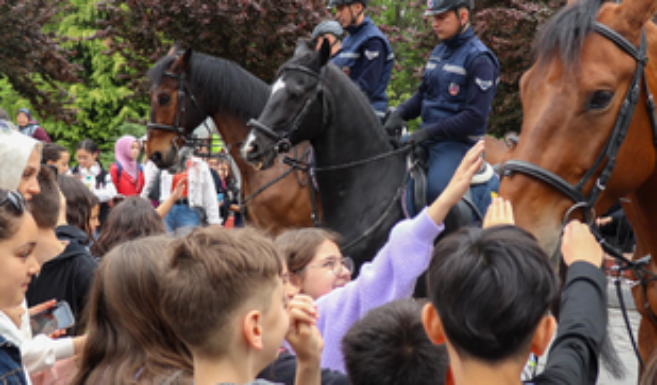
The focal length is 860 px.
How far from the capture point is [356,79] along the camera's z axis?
8.39 m

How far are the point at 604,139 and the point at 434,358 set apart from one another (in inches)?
41.8

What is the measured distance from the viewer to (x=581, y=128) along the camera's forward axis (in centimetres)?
280

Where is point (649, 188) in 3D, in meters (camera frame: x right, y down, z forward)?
(1.18, -0.01, 3.06)

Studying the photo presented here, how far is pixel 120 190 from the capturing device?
42.1 feet

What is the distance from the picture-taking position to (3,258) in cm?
277

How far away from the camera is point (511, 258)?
1.77 metres

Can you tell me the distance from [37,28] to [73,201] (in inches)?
459

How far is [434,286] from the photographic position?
1.81 metres

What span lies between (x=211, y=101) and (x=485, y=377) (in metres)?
6.62

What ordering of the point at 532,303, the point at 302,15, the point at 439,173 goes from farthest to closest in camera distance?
the point at 302,15, the point at 439,173, the point at 532,303

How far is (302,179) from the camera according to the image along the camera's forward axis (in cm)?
721

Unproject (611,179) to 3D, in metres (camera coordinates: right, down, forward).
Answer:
(0.97, -0.04, 2.88)

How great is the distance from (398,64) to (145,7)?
797 cm

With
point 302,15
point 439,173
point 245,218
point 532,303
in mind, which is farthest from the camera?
point 302,15

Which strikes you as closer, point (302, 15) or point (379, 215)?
point (379, 215)

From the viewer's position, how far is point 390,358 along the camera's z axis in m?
2.20

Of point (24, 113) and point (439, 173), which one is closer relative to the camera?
point (439, 173)

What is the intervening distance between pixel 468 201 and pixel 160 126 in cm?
360

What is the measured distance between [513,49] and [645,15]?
11.0m

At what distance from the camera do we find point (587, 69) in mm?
2815

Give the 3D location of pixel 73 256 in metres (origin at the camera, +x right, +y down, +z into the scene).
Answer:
(-1.16, 0.29, 4.09)

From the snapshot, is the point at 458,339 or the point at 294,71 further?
the point at 294,71
